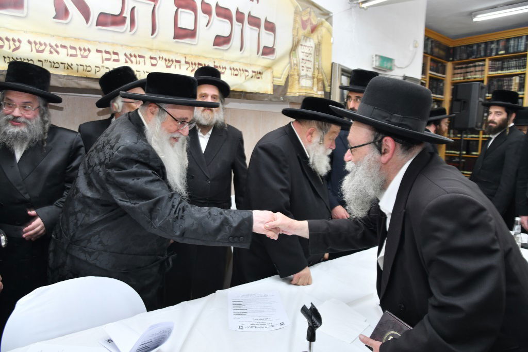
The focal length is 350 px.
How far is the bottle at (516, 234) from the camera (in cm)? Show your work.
Endpoints: (518, 217), (518, 246)
True size ≈ 17.1 cm
Size in pixels = 246 - 217 = 29 px
Distance = focal length · true size / size in pixels = 350 · 17.1 / 29 = 206.4 cm
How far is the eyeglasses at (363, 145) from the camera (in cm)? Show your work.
Endpoints: (347, 148), (379, 141)
True size ≈ 9.8 cm
Size in pixels = √((379 - 347)² + (148 - 141)²) = 33 px
Distance = focal length · true size / size in pixels = 350 · 9.8 / 33 = 103.9 cm
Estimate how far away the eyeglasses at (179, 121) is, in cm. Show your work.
Endpoints: (156, 105), (195, 121)
True size ≈ 16.4 cm
Size in pixels = √((195 - 156)² + (121 - 105)²) = 42 px
Distance = focal length · true size / size in pixels = 350 · 16.4 / 42 = 136.7 cm
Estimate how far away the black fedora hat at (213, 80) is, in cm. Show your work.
Endpoints: (194, 72), (230, 90)
True size ≈ 25.7 cm
Size in pixels = √((230 - 194)² + (90 - 72)²) = 40 px
Distance = focal length · true size / size in pixels = 350 · 25.7 / 40 = 224.9 cm
